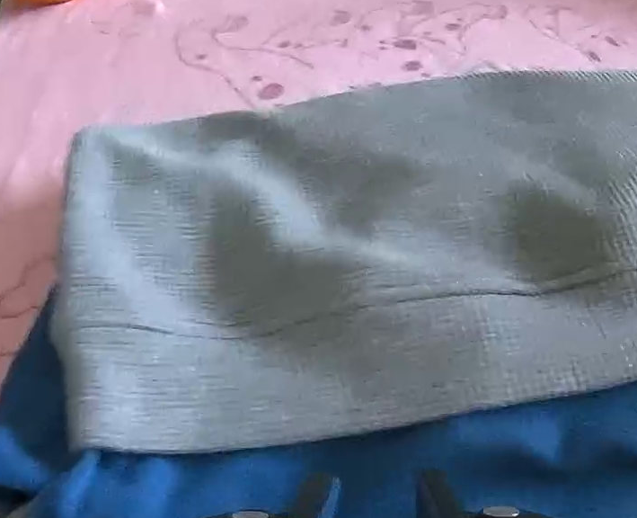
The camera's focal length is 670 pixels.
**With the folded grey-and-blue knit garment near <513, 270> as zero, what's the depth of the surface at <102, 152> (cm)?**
about 4 centimeters

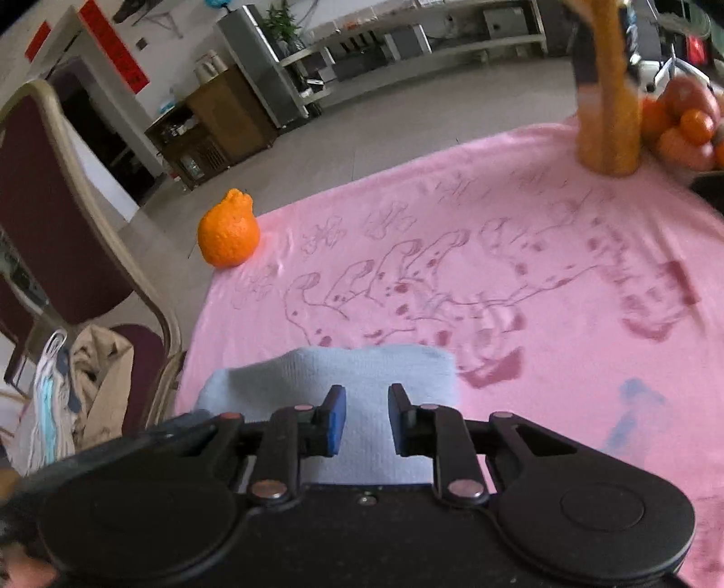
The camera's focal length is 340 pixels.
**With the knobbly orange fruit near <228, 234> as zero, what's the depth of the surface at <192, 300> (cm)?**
about 84 centimeters

